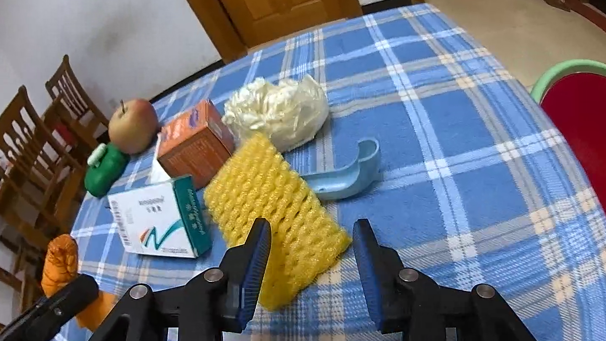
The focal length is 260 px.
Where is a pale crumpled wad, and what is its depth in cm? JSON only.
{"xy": [277, 112], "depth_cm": 15.6}
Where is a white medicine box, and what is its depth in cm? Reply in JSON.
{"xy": [160, 217], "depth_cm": 13.8}
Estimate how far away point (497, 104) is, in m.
0.14
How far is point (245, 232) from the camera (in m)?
0.13
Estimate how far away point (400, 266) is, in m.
0.08
